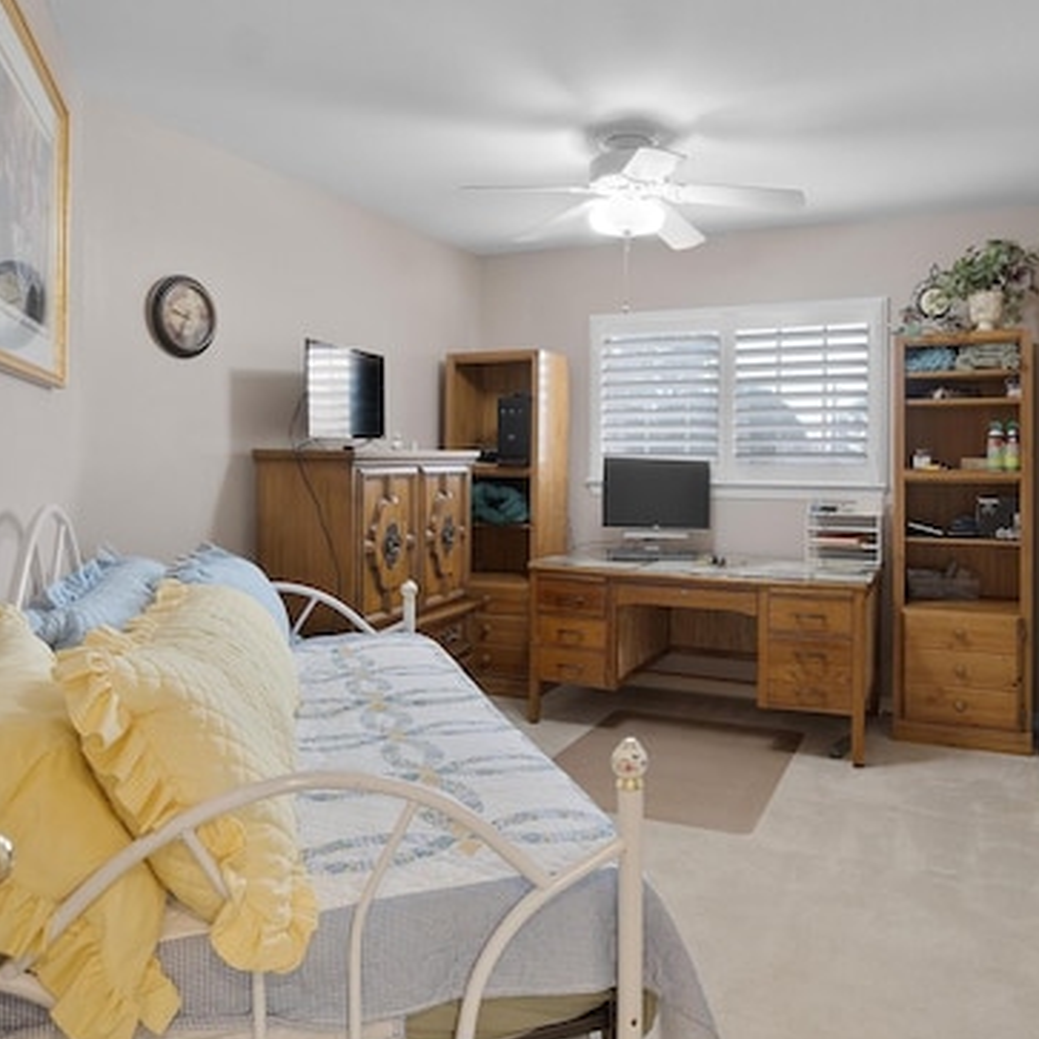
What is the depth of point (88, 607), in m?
2.29
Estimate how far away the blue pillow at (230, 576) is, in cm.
273.4
